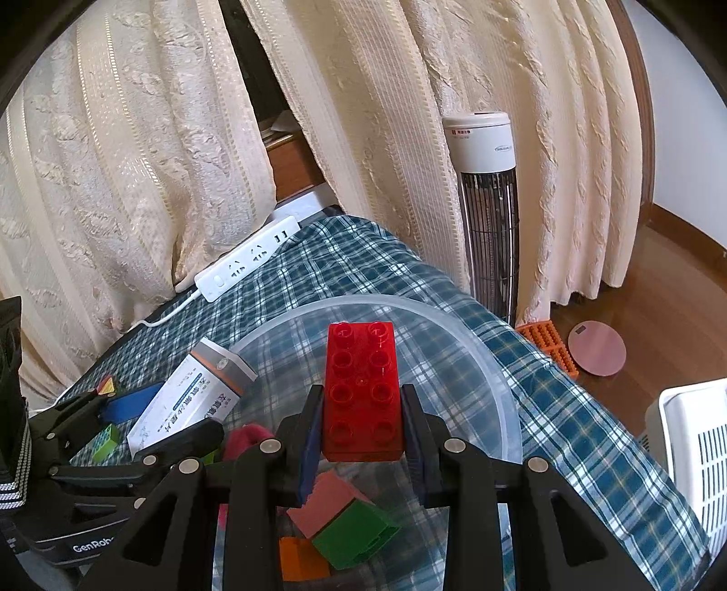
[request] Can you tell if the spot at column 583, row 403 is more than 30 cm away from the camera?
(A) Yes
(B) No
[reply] (B) No
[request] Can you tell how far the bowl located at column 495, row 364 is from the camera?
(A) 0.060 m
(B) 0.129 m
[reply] (B) 0.129 m
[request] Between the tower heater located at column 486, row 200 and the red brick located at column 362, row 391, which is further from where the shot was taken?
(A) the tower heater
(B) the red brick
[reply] (A) the tower heater
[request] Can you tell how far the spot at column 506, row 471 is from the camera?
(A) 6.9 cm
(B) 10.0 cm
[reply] (A) 6.9 cm
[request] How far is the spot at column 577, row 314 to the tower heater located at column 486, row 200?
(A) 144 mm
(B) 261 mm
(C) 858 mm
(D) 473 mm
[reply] (C) 858 mm
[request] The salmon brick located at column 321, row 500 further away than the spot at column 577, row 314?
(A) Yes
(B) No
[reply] (B) No
